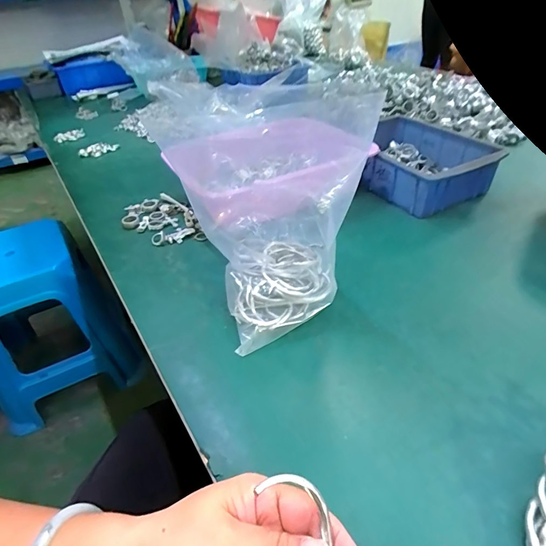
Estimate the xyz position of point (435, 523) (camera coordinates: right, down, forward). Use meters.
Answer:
(0.112, 0.174, 0.258)

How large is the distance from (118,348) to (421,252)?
3.207 feet

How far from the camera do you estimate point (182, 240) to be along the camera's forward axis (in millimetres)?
543

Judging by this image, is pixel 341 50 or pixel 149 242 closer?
pixel 149 242

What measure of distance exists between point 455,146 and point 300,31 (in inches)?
46.26

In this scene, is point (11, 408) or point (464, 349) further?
point (11, 408)

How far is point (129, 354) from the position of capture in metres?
1.175

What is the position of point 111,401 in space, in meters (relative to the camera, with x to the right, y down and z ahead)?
(-0.512, 0.406, 1.178)

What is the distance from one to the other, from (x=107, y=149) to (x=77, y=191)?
208 millimetres

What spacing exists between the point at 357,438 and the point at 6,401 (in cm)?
114.3

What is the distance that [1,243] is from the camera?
101.3cm

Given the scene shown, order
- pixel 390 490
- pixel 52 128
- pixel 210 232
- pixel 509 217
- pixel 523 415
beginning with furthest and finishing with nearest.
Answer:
1. pixel 52 128
2. pixel 509 217
3. pixel 210 232
4. pixel 523 415
5. pixel 390 490

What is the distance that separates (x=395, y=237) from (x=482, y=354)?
0.217 meters

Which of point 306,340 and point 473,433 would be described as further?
point 306,340

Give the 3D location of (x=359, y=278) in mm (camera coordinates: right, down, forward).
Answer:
(106, 7, 455)

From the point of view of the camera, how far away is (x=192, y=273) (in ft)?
1.599

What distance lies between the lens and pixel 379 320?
0.405 meters

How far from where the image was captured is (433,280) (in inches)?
17.84

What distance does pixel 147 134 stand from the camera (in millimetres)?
891

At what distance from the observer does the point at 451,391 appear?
33.2 centimetres

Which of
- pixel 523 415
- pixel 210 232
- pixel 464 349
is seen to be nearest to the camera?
pixel 523 415

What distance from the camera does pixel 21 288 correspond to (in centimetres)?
92.3

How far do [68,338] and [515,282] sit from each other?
1426 millimetres
